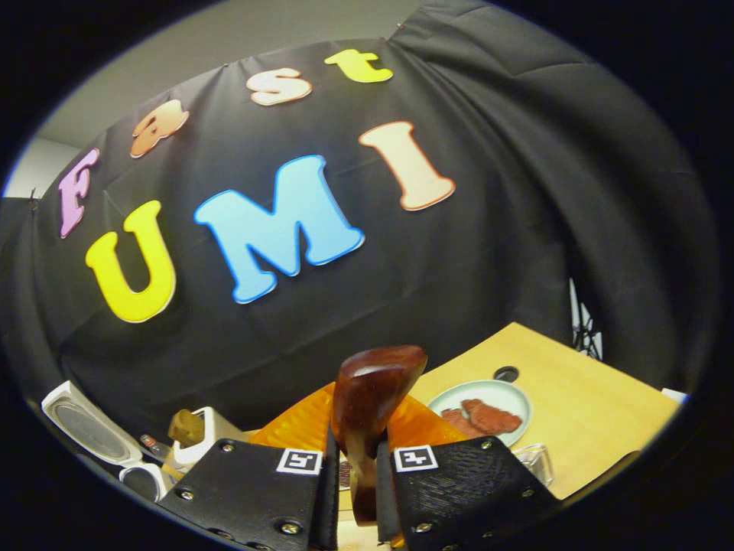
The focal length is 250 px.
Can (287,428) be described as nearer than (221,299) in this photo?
Yes

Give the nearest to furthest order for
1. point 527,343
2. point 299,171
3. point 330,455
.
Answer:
point 330,455
point 527,343
point 299,171

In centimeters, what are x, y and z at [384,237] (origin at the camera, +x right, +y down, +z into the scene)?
(4.1, -10.2, 57.8)

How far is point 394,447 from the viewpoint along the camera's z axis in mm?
70

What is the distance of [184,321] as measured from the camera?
480 mm

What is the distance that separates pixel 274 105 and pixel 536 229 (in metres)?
0.855

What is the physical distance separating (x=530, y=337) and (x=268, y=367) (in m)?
0.622

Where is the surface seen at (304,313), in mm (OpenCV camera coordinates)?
(-143, 99, 548)

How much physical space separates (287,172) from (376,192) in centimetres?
22.8

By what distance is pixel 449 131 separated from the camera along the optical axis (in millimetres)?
603

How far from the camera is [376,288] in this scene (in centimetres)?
57.7

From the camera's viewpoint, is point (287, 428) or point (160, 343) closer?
point (287, 428)

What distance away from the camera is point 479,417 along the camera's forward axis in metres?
0.303

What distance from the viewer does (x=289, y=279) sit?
0.539 meters

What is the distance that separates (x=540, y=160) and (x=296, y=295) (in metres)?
0.781

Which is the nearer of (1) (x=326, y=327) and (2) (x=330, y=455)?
(2) (x=330, y=455)

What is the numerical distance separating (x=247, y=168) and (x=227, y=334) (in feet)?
1.534

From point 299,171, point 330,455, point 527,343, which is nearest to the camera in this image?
point 330,455

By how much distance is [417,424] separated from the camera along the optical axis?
8.7 centimetres

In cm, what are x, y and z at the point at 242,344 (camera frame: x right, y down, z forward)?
(-29.8, 18.9, 51.8)

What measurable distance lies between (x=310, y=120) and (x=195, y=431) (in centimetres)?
86.5

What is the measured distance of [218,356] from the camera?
50.2cm

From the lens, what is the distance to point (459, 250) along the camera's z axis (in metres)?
0.604
